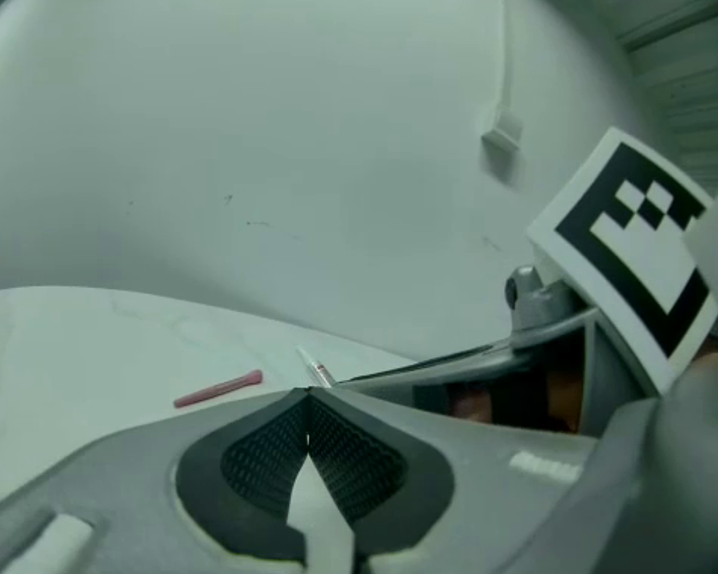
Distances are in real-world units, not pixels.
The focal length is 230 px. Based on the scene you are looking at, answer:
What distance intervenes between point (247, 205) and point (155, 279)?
28.4cm

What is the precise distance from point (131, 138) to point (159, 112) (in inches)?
3.78

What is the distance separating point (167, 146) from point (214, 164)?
13.2 cm

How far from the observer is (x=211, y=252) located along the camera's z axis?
0.411 meters

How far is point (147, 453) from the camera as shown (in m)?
0.037

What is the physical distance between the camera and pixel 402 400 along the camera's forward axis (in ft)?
0.300

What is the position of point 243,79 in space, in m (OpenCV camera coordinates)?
(-0.224, -0.445, 0.336)

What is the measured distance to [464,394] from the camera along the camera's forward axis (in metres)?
0.083

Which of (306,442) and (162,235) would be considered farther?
(162,235)

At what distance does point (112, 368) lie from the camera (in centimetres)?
15.3

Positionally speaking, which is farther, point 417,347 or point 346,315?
point 417,347

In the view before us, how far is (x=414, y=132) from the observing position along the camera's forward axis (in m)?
0.437

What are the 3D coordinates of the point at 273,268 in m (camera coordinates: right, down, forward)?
(-0.176, -0.037, 0.446)

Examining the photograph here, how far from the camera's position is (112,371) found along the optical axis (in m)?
0.150

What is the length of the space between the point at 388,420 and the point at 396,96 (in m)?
0.569

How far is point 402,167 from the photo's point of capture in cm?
45.0

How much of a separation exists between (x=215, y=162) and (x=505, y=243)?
2.280ft

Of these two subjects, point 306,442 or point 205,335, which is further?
point 205,335

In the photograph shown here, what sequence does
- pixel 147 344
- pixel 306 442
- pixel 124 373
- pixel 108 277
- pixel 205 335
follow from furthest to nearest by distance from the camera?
1. pixel 108 277
2. pixel 205 335
3. pixel 147 344
4. pixel 124 373
5. pixel 306 442

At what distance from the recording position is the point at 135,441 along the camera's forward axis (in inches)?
1.55

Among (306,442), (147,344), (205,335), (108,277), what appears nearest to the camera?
(306,442)

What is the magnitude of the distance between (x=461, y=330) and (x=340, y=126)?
549 mm

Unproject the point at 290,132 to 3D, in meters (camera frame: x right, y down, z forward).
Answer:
(-0.128, -0.313, 0.389)
